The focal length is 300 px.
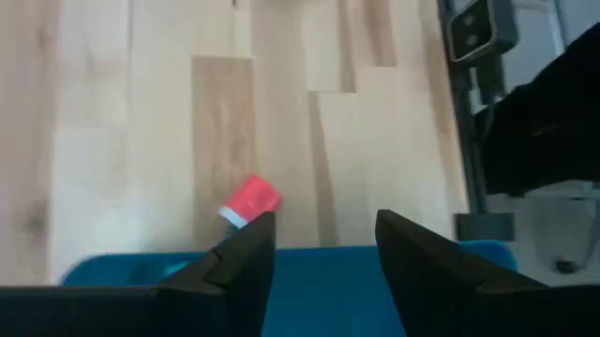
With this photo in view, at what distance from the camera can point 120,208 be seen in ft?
0.667

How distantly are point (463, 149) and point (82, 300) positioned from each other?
1.002 ft

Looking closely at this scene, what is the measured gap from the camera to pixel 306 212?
235mm

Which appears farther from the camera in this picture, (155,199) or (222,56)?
(222,56)

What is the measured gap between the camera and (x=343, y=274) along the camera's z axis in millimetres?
232

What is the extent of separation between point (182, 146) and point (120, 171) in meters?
0.044

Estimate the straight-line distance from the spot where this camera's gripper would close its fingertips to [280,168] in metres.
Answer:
0.130

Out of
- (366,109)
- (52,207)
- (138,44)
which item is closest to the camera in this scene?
(52,207)

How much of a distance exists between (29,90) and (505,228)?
15.16 inches

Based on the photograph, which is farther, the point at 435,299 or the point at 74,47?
the point at 74,47

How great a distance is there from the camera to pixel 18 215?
18.8cm

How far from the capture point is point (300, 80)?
251 mm

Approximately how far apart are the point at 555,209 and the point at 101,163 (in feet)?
5.225

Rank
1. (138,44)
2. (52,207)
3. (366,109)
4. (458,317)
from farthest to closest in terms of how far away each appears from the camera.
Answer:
(366,109) → (138,44) → (52,207) → (458,317)

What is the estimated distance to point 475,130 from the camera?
0.943ft

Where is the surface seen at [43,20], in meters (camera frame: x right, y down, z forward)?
(-0.180, -0.106, 0.209)

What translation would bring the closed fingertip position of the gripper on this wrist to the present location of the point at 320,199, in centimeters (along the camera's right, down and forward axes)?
(0.4, 0.3, 13.0)

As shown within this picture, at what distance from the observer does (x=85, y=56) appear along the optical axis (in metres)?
0.213

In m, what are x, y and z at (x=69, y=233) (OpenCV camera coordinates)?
(-0.149, 0.040, 0.193)

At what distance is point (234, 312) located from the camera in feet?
0.199

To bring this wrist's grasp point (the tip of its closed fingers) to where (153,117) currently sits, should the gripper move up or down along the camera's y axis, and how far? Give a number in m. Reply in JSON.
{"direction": "up", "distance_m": 0.058}

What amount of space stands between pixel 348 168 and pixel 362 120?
0.146ft

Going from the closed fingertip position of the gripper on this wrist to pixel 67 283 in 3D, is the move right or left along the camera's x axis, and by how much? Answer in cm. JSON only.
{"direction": "left", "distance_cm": 11.6}

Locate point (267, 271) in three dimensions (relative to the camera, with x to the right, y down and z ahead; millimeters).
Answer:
(-10, 29, 88)

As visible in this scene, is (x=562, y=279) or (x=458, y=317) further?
(x=562, y=279)

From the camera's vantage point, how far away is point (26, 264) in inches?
7.29

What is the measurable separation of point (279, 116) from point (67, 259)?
0.566 ft
